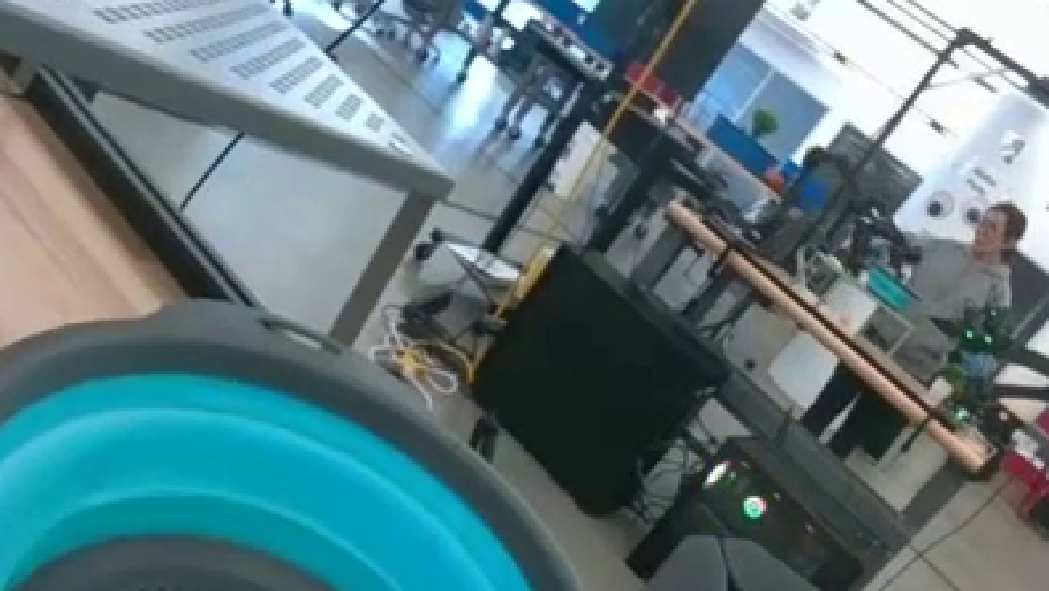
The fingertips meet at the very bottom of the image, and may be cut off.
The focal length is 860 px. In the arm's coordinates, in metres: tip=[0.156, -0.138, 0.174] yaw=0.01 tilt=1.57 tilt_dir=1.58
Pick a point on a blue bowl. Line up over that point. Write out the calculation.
Blue bowl: at (234, 552)
Spot straight below the gripper: below the image
Offset right in the image ≈ -0.072 m
Offset up in the image ≈ 0.180 m
Image right, in the arm's axes = (cos(yaw), sin(yaw)) = (cos(0.01), sin(0.01)) = (1.000, 0.010)
Image up, in the arm's axes = (-sin(yaw), cos(yaw)) = (-0.010, 1.000)
Move = offset right × image right + offset up × image up = -0.072 × (1.000, 0.010) + 0.180 × (-0.010, 1.000) = (-0.074, 0.179) m
New position = tip + move = (0.156, -0.138) + (-0.074, 0.179) = (0.082, 0.041) m
Distance to move = √((-0.074)² + 0.179²) = 0.194 m
Lined up before the move (within 0.02 m)? 0.194 ≥ 0.02, so no
